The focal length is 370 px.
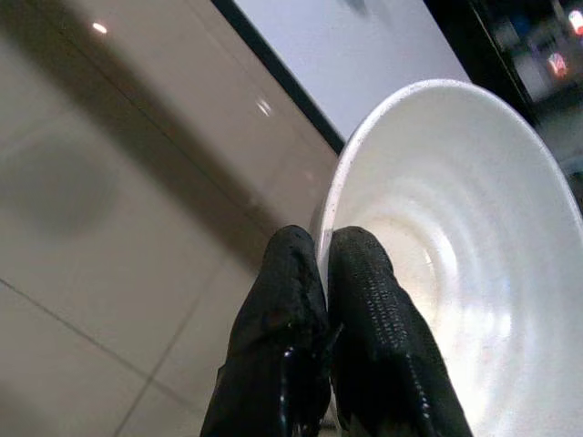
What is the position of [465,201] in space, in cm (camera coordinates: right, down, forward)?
(7.4, -0.6, 15.7)

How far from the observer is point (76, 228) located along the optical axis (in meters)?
0.812

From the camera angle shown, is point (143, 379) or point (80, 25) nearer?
point (143, 379)

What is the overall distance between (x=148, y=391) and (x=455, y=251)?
83.3 centimetres

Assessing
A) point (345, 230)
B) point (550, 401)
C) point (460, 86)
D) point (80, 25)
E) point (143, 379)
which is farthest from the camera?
point (80, 25)

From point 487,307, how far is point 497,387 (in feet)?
0.105

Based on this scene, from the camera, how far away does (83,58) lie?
936 mm

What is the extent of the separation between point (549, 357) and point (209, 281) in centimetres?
89.3

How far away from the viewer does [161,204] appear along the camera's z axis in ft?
3.125

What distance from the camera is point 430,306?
0.162 meters

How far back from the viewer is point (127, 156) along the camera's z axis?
0.932 m

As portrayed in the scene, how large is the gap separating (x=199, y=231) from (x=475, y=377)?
3.004 ft

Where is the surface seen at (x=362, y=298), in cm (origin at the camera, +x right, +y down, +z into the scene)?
(1.3, 1.5, 6.6)

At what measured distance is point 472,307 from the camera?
0.533 feet

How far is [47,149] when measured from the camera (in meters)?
0.822

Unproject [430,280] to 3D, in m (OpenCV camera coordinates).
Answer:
(0.061, 0.029, 0.163)

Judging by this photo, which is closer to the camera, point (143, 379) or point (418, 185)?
point (418, 185)

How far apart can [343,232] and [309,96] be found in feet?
0.719

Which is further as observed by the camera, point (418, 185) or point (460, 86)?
point (418, 185)

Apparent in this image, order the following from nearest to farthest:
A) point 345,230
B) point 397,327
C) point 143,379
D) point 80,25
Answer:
point 397,327 → point 345,230 → point 143,379 → point 80,25

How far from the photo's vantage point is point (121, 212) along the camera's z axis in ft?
2.873

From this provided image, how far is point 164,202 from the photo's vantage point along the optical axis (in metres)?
0.960

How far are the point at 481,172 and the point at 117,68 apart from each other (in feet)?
3.545
